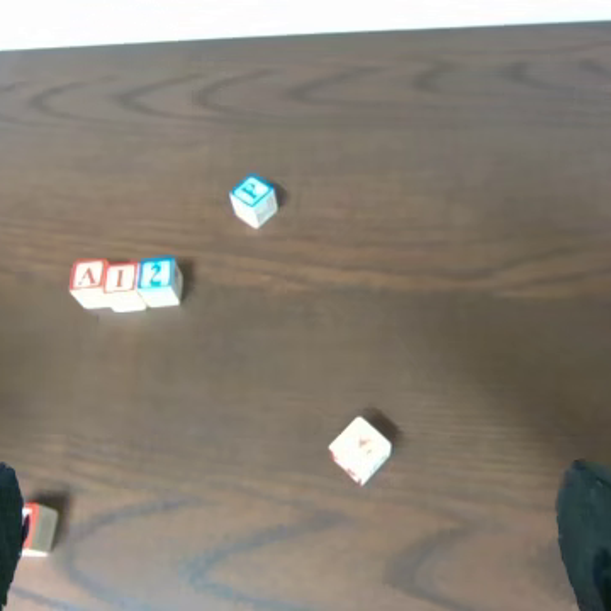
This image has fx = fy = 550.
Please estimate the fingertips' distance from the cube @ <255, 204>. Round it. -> Something like 0.41 meters.
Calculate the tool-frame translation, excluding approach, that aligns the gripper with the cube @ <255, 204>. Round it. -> You'd move 0.03 meters left and 0.05 meters down.
